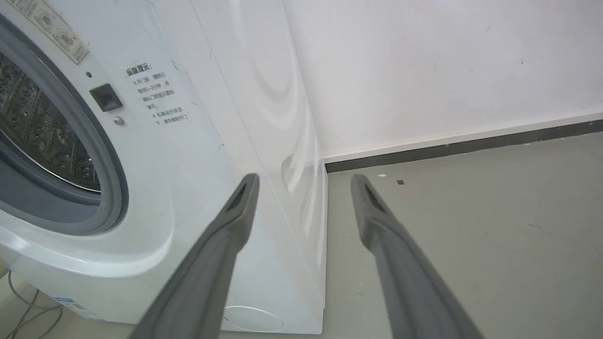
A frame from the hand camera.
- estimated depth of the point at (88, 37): 157 millimeters
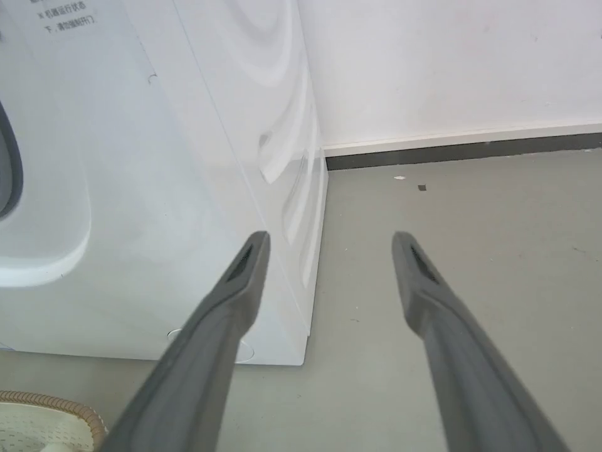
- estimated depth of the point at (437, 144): 710 millimeters
